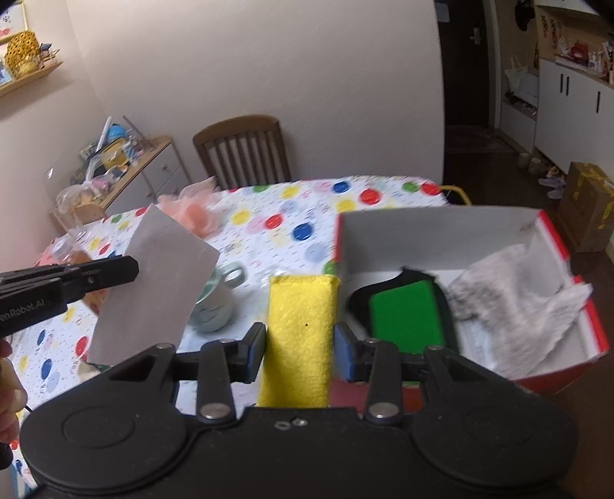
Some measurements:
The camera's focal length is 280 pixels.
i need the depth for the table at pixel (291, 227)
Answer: 0.514 m
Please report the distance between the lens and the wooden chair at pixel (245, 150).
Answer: 1.233 m
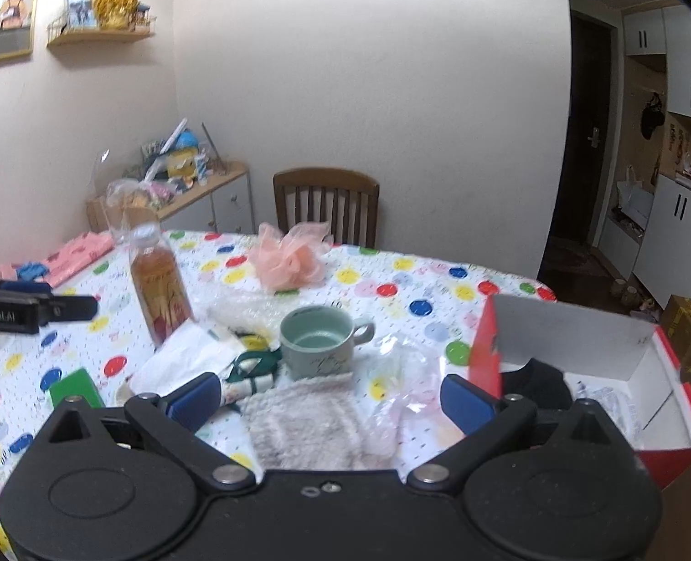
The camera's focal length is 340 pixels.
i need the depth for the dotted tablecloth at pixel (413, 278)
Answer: 0.613 m
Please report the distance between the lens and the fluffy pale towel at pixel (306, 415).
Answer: 0.328 m
